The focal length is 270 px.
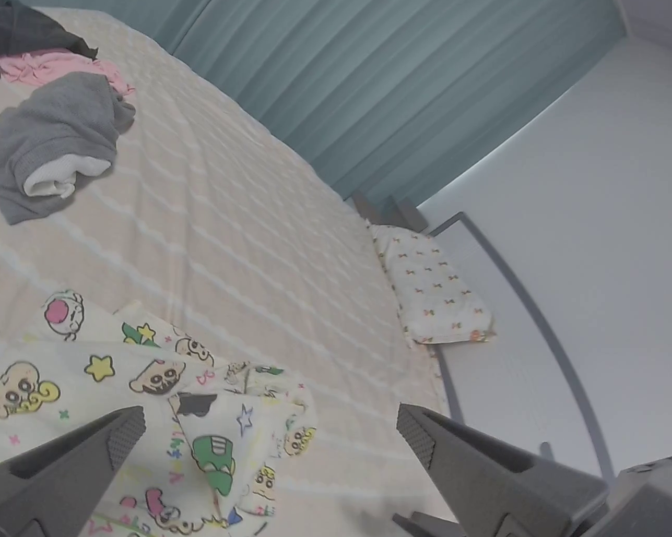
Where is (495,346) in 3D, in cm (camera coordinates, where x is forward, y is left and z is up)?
(99.7, -63.5, -29.3)

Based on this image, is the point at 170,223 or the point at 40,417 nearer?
the point at 40,417

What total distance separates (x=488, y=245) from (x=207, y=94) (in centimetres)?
138.9

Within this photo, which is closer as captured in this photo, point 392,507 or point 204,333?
point 204,333

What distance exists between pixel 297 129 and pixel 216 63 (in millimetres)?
552

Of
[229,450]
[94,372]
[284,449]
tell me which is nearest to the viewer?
[94,372]

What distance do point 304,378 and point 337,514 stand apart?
0.208 metres

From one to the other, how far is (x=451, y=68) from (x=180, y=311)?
1.709m

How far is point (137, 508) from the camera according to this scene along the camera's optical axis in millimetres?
111

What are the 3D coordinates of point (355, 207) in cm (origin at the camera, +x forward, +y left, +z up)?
(170.2, -12.6, 37.6)

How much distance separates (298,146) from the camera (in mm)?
1470

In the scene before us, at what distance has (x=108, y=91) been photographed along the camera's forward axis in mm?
262

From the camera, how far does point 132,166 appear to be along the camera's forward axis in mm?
333

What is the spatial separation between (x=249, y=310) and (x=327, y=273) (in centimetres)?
32.2

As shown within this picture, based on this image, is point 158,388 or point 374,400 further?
point 374,400

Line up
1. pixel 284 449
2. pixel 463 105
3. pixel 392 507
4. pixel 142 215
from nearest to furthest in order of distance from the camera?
pixel 284 449, pixel 142 215, pixel 392 507, pixel 463 105

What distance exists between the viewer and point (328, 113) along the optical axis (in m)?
1.375

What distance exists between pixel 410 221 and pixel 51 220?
1.628 meters

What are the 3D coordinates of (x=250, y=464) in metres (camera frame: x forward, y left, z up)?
(0.197, 0.067, -0.175)

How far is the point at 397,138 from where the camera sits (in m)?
1.528

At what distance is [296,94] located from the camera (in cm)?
127.1

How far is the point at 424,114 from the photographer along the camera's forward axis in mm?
1438

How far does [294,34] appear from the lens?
1.063 m
